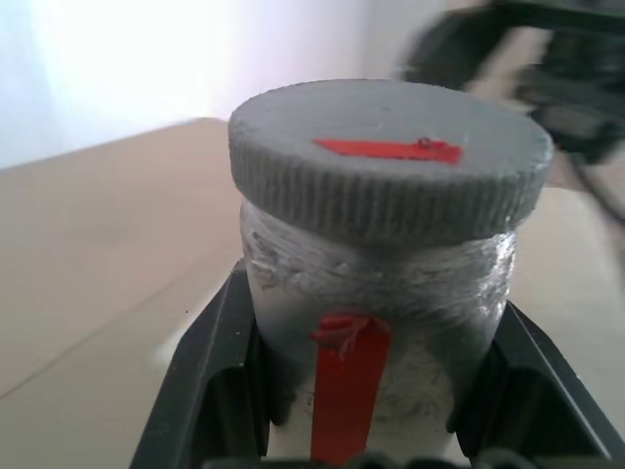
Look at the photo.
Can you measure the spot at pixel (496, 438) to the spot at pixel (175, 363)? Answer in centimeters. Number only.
5.4
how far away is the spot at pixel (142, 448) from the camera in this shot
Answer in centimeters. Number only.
5.4
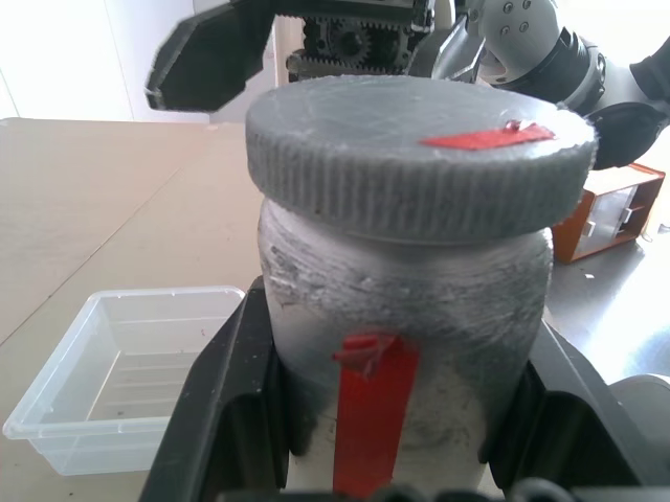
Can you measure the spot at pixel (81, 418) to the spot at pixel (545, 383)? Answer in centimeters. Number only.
24.1
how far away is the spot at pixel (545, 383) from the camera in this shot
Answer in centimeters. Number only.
6.1
